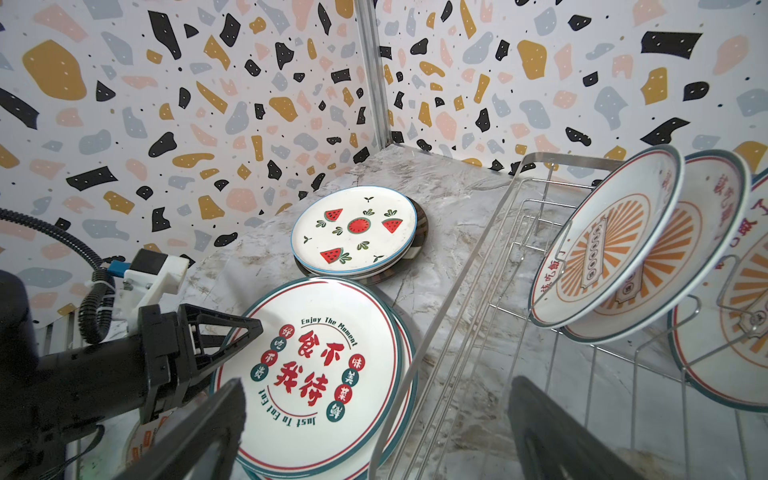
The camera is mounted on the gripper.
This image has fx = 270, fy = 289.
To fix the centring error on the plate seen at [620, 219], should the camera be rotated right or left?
right
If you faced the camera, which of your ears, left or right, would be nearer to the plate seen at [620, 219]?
left
